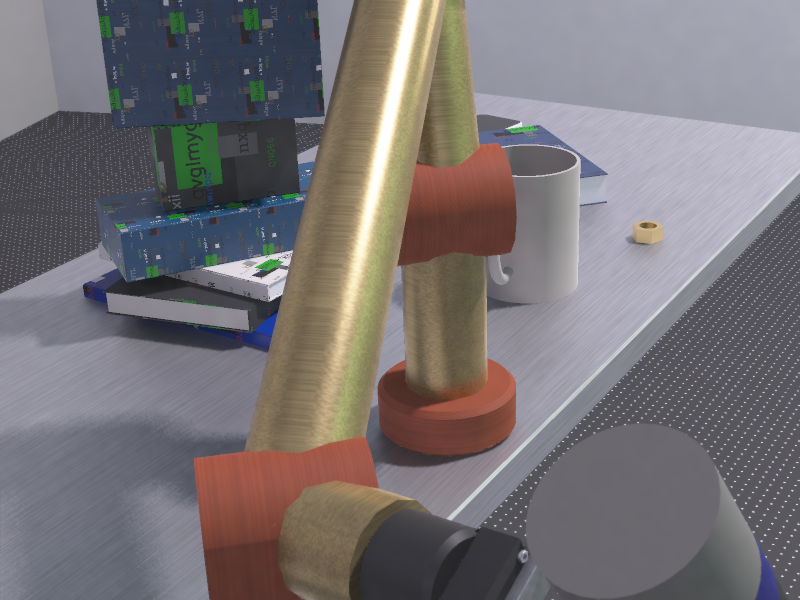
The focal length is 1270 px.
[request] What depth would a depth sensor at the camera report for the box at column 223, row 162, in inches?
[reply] 42.0
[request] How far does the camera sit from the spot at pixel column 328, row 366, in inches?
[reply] 24.3
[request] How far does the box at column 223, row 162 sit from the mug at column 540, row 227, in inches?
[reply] 10.7
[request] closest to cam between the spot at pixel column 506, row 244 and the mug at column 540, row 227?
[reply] spot at pixel column 506, row 244
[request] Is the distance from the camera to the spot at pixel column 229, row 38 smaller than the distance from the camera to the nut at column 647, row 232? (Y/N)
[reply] Y
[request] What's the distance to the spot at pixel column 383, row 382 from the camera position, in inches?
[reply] 35.3
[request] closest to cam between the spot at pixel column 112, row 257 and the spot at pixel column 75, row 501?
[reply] spot at pixel column 75, row 501
